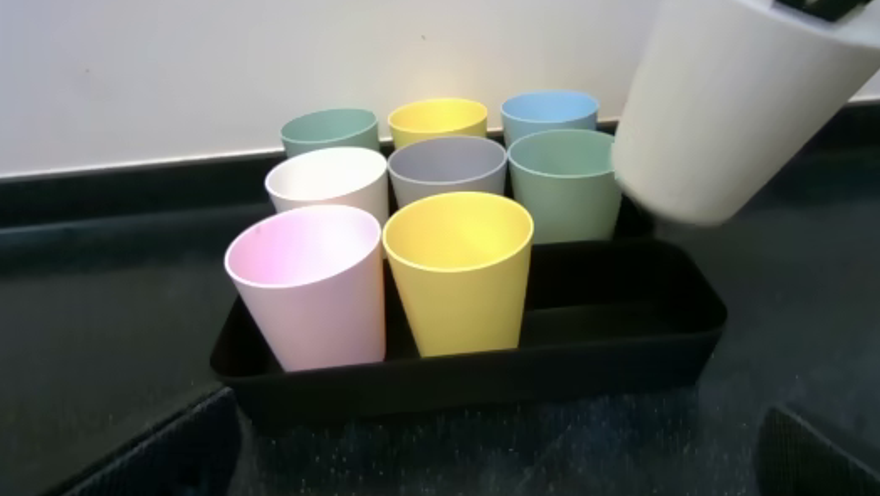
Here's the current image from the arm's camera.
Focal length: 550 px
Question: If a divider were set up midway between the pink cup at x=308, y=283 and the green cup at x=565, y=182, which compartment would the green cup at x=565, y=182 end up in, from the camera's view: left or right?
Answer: Right

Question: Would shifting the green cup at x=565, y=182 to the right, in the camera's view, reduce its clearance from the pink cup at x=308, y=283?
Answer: No

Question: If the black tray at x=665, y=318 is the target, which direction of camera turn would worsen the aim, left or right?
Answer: Left

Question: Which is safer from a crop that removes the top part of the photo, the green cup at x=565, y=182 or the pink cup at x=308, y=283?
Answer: The pink cup

